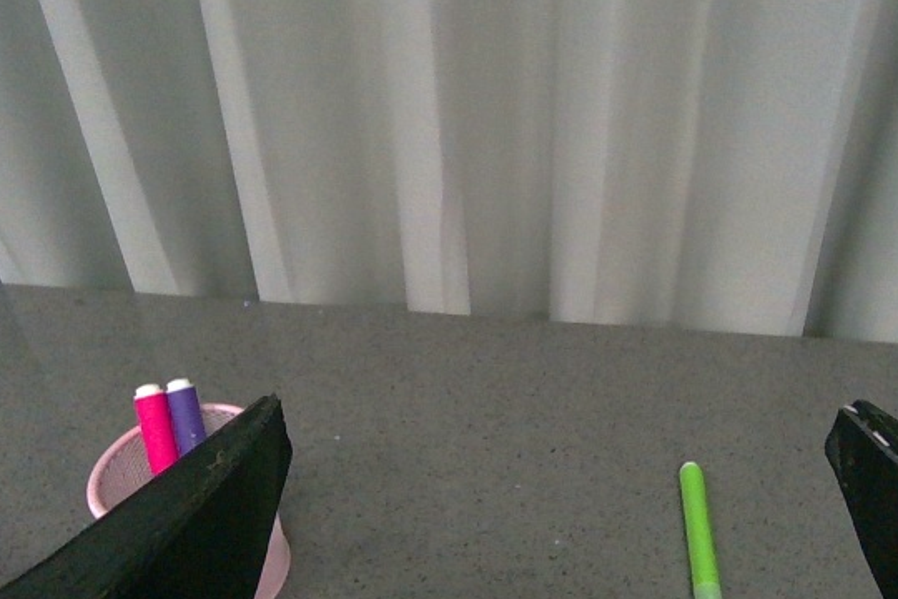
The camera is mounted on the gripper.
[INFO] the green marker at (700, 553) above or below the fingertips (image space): below
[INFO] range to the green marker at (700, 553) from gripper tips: 355 millimeters
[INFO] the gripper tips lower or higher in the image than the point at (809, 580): higher
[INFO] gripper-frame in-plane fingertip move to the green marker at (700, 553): 117 millimeters right and 279 millimeters down
